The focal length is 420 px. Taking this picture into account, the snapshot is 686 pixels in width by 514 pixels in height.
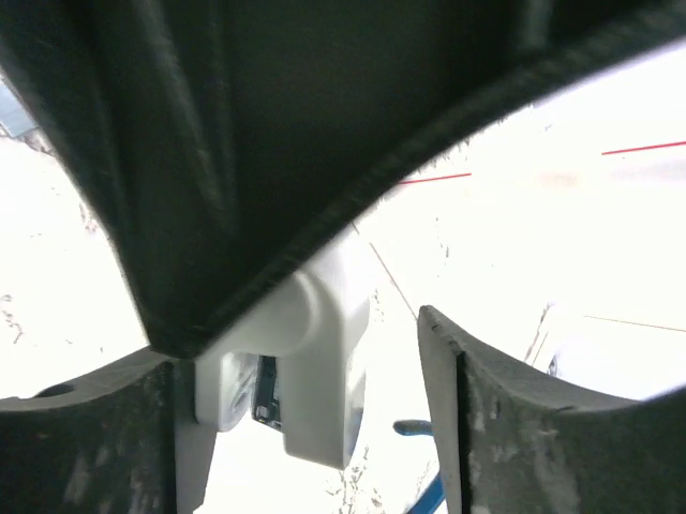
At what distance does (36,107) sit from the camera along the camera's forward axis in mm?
57

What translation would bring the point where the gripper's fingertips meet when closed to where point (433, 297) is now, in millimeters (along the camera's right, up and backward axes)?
(93, -18, -272)

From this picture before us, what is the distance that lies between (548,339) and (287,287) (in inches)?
22.39

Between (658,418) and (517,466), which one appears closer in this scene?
(658,418)

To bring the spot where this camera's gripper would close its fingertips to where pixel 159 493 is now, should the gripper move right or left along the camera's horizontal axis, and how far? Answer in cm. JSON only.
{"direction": "left", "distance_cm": 3.1}

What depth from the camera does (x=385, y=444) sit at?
39.2cm

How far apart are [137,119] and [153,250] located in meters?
0.022

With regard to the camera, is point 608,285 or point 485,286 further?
point 608,285

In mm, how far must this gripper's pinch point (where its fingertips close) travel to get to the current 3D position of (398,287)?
240

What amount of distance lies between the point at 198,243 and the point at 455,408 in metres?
0.068

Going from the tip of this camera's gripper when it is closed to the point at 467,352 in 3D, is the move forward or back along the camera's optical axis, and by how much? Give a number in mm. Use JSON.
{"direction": "back", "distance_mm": 53}

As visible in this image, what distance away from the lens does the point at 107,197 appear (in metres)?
0.068

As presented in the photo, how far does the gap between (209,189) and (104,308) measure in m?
0.204

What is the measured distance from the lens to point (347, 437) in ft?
0.312

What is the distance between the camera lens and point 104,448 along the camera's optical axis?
64 millimetres

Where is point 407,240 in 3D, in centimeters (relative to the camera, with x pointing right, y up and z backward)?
(5.7, 1.8, -38.7)

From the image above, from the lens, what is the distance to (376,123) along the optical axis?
0.050 meters

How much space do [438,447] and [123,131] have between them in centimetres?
10.7

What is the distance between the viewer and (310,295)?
0.078m

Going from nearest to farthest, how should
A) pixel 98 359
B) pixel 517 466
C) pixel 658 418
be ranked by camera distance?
pixel 658 418 < pixel 517 466 < pixel 98 359

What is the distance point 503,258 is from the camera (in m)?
0.504

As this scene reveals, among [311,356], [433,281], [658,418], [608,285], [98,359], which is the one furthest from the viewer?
[608,285]

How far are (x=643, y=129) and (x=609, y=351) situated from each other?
0.947ft

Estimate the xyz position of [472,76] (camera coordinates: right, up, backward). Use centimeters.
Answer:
(1.3, 1.9, -4.3)

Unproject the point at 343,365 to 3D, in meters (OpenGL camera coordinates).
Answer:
(-0.001, -0.021, -0.084)

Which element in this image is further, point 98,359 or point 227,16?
point 98,359

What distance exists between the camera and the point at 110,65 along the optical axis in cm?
6.1
